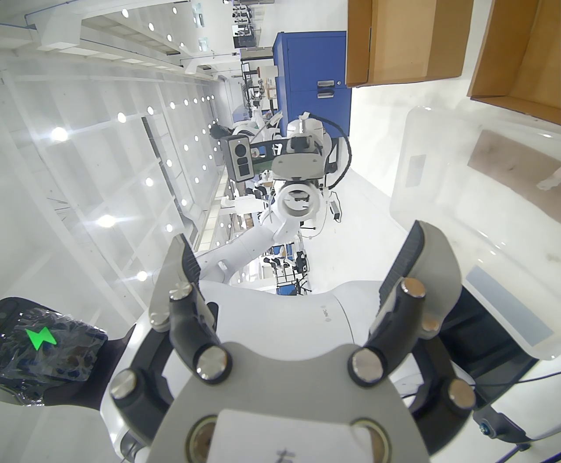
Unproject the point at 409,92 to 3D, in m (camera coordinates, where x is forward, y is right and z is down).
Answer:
(0.438, 0.261, -0.271)

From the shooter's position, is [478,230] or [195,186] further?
[195,186]

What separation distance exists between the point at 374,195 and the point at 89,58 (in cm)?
498.6

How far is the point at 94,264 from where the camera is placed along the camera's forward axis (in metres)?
3.209

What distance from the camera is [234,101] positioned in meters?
6.049

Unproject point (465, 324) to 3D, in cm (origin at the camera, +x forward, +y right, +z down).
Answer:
(70.8, 62.4, 36.6)

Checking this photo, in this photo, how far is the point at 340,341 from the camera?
398 millimetres

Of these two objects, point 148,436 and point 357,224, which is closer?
point 148,436

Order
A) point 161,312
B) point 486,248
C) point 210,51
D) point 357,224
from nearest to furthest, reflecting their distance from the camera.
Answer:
point 161,312 → point 486,248 → point 357,224 → point 210,51

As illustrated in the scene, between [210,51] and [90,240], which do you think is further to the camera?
[210,51]

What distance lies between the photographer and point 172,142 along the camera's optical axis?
5332mm

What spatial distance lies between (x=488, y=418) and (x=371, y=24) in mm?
1272

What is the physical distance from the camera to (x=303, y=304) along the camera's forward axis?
1.550 ft

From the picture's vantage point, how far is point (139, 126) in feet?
14.194

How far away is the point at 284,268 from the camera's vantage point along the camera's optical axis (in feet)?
13.286

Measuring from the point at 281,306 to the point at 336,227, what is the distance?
2.328 m

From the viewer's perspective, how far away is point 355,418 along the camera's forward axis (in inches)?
1.92

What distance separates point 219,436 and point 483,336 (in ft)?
3.131

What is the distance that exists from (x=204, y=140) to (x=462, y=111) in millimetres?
6980

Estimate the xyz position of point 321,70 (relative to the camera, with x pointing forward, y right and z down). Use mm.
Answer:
(1208, 205, -873)

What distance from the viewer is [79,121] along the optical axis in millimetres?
3072

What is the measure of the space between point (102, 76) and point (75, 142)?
1.427 m

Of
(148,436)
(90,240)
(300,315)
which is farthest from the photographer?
(90,240)
